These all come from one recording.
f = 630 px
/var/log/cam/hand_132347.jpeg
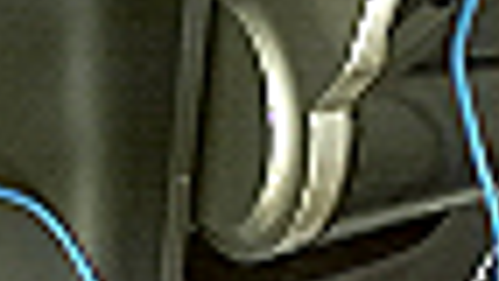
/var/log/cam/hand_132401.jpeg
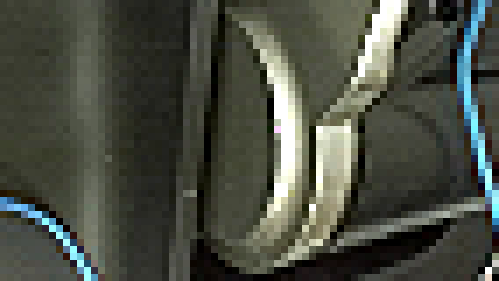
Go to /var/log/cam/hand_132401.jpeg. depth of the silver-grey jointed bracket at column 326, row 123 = 22.9 cm
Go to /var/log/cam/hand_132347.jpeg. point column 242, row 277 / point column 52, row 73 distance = 14.7 cm
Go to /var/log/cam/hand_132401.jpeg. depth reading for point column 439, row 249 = 44.6 cm
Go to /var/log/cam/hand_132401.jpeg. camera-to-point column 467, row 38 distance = 21.5 cm
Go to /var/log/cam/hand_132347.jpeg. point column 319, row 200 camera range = 24.1 cm
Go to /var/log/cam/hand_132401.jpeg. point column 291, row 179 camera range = 23.6 cm
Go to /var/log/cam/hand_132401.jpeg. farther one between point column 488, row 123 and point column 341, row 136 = point column 488, row 123
